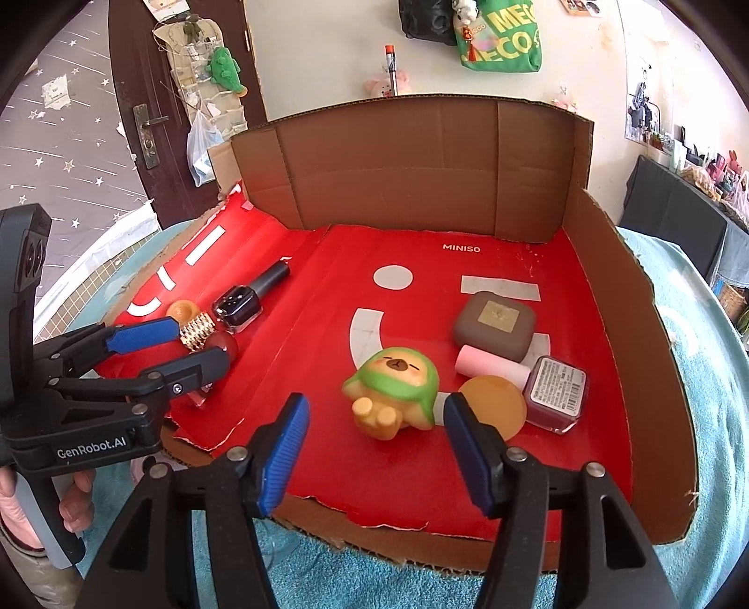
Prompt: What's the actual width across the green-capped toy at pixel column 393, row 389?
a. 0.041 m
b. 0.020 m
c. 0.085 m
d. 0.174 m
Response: a

